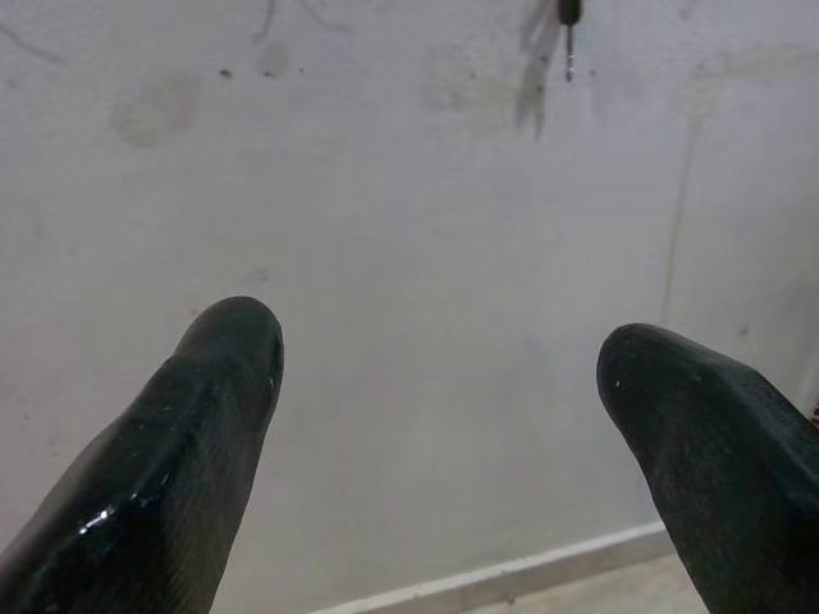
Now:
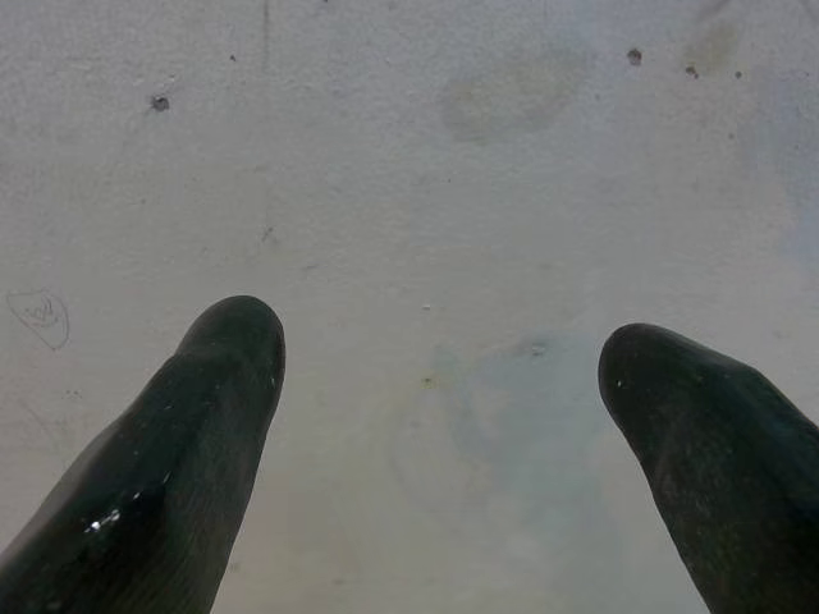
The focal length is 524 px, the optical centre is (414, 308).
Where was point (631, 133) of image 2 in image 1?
[249, 120]
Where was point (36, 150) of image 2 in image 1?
out of view
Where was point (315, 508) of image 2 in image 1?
hidden
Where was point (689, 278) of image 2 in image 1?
[344, 205]
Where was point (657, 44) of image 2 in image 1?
[236, 63]
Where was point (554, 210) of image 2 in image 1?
[222, 179]
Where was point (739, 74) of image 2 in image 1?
[302, 70]
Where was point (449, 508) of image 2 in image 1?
hidden
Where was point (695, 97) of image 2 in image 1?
[280, 89]
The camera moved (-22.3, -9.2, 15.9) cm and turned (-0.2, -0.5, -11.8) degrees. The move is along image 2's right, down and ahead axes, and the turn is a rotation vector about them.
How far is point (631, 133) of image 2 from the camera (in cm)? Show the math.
Same point in image 1: (249, 120)
Lens distortion: small
With the camera's turn undone = (249, 120) rotated by (0.2, 0.5, 11.8) degrees = (296, 89)
Shift in x = 296 - 631 = -335 px
Pixels from centre = 296 - 414 = -118 px
Depth = (focal length * move right - pixels from centre * move ahead) / shift = (524 * (-22.3) - (-118) * 15.9) / (-335) = (-11685.2 - (-1876.2)) / (-335) = -9809 / (-335) = 29.3 cm
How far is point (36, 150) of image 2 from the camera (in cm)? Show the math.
Same point in image 1: out of view, so can't triangulate
Estimated depth ≈ 25.5 cm
